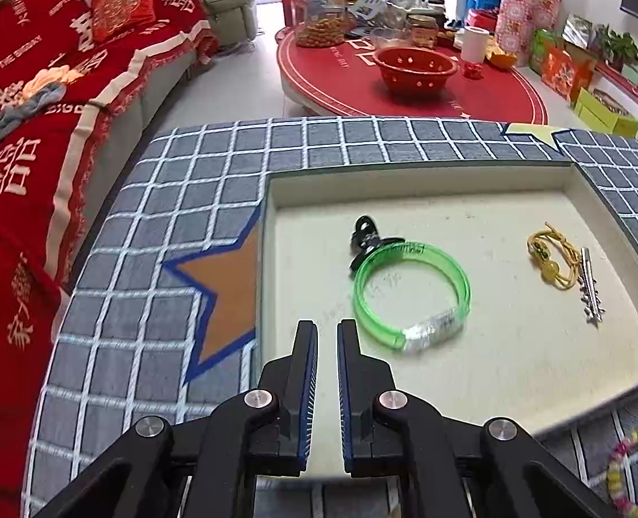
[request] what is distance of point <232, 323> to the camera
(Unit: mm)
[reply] Point <232, 323> sits about 224 mm away.
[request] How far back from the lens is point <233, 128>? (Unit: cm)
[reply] I'd estimate 37.6 cm.
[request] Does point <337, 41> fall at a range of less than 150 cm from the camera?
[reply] yep
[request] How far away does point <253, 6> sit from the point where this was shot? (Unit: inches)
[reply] I'd say 73.8 in.
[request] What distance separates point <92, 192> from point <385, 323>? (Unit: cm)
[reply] About 95.7 cm, straight-line.
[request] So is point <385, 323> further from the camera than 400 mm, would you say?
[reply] nope
